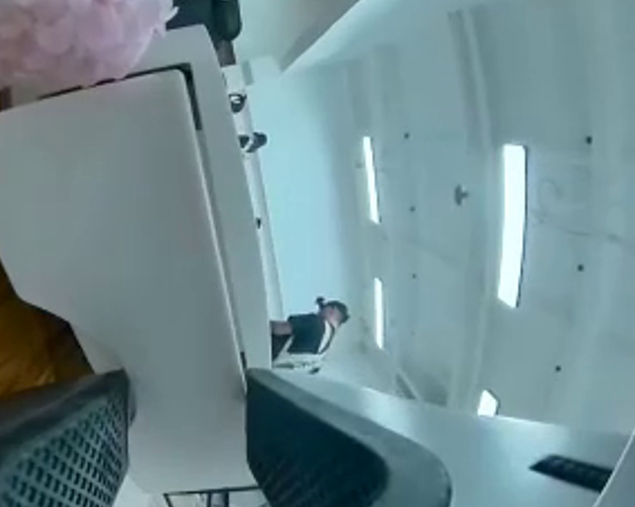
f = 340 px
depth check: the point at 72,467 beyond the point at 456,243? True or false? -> false
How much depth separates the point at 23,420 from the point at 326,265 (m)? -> 6.283
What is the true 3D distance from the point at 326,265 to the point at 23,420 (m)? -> 6.289
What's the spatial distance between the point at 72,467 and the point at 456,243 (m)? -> 4.881
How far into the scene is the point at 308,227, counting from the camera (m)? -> 6.053
